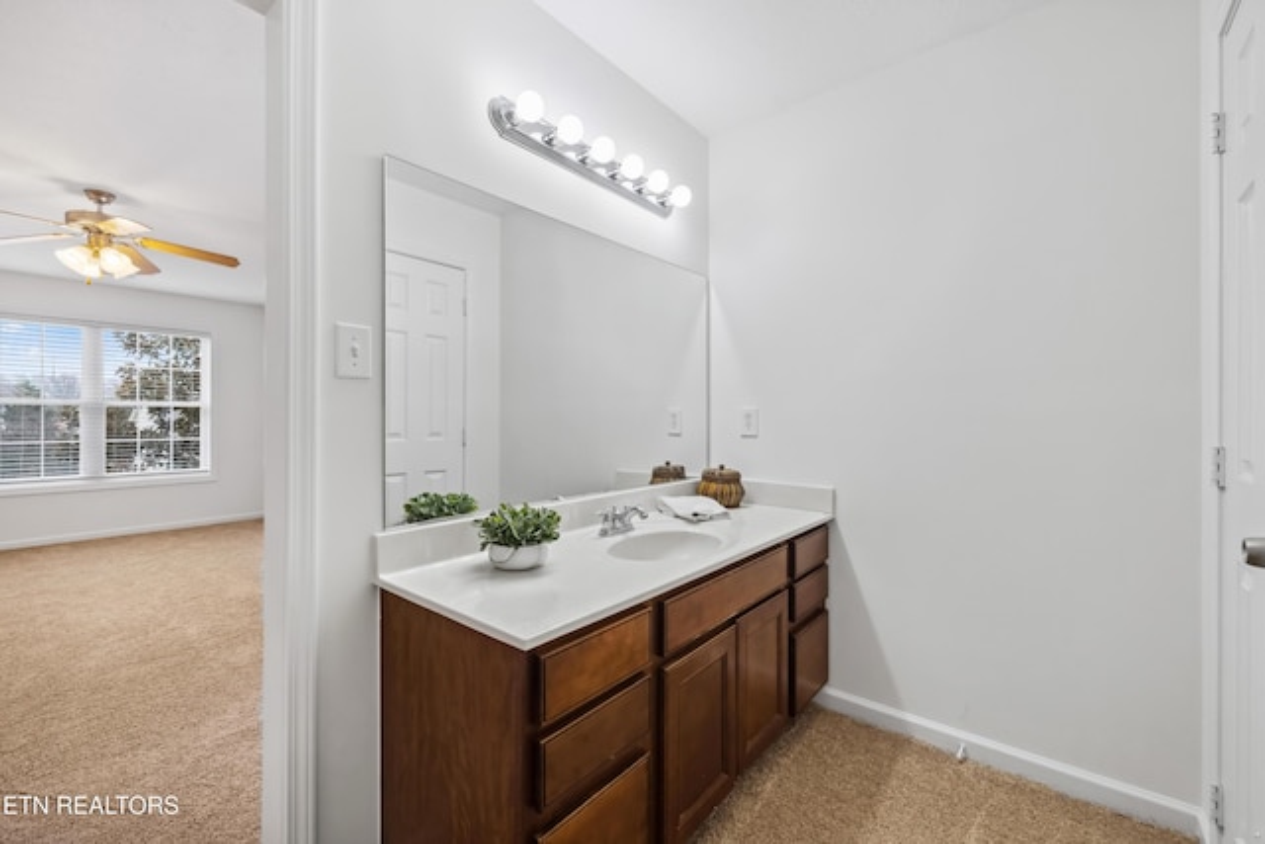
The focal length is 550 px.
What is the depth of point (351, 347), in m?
1.254
